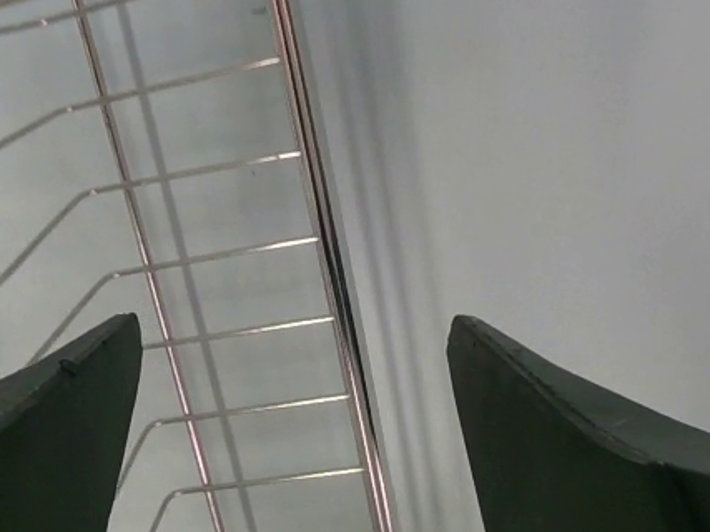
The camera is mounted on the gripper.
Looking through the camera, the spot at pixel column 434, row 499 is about 27.1 centimeters away.
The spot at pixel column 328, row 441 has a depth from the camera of 26.9 centimeters.
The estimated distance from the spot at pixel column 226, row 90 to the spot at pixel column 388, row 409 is 13.9 centimeters.
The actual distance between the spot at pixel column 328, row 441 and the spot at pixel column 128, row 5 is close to 18.7 centimeters.
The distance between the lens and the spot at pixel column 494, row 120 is 23.2 centimeters.
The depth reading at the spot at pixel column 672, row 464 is 6.9 centimeters.
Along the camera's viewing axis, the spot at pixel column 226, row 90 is 23.6 centimeters out.
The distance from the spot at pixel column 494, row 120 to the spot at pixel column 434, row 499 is 15.2 centimeters.
